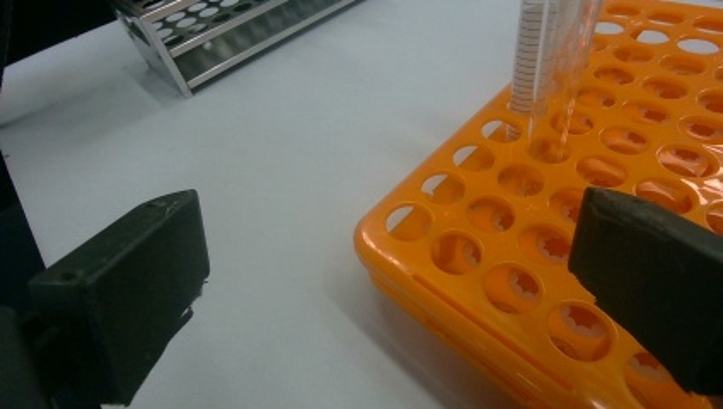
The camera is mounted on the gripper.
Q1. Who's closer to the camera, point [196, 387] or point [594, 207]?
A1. Point [594, 207]

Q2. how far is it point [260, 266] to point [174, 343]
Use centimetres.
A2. 5.5 centimetres

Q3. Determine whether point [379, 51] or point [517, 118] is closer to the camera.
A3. Point [517, 118]

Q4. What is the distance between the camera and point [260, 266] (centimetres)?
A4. 20.3 centimetres

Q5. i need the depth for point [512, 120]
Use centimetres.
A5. 17.5 centimetres

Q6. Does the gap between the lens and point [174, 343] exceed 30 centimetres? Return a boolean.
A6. False

